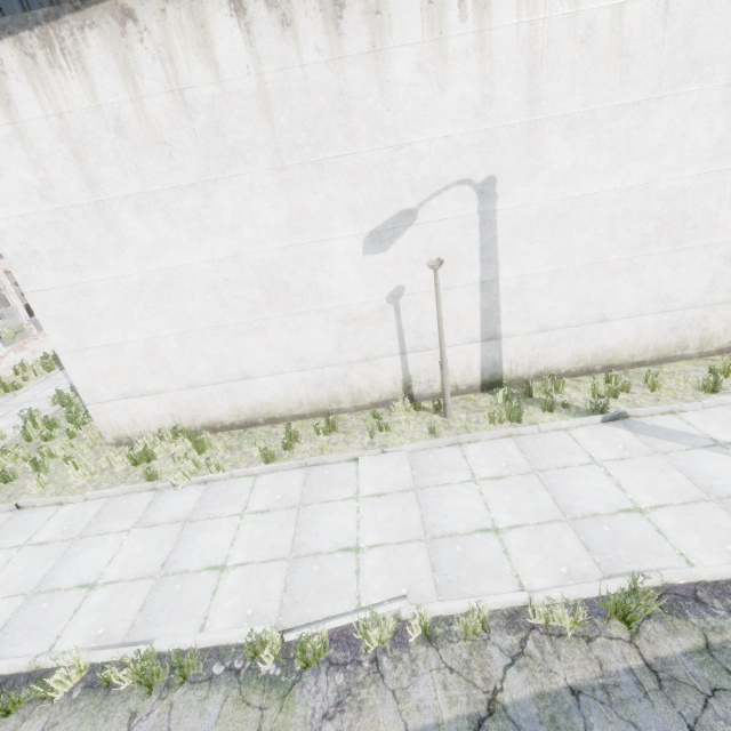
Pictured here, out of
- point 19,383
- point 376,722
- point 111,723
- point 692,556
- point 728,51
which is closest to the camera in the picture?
point 376,722

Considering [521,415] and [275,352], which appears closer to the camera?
[521,415]

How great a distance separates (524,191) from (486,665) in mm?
7329

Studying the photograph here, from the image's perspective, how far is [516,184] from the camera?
686 cm

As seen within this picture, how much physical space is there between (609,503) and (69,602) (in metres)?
7.93

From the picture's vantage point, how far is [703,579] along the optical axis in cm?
414

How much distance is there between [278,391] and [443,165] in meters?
5.78

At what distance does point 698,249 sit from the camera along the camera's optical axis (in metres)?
7.43

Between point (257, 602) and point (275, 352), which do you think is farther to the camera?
point (275, 352)

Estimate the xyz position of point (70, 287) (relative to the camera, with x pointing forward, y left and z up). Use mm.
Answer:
(7414, 5989, 1587)

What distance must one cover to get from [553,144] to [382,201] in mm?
3224

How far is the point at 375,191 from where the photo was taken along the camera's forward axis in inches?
269

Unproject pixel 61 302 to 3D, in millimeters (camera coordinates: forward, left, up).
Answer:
(7531, 6272, 1306)

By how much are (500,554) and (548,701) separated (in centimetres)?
156

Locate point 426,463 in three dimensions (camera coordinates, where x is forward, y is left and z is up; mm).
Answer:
(6707, -1121, -1792)

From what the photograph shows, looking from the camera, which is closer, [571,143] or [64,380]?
[571,143]

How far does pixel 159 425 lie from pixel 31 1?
7.73 m

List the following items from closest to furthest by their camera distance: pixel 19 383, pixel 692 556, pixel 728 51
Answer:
pixel 692 556
pixel 728 51
pixel 19 383

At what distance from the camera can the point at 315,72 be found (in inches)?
240

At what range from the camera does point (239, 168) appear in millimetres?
6633

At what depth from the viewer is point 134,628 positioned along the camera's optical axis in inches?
187

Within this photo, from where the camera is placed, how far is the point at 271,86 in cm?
615

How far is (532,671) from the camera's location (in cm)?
367
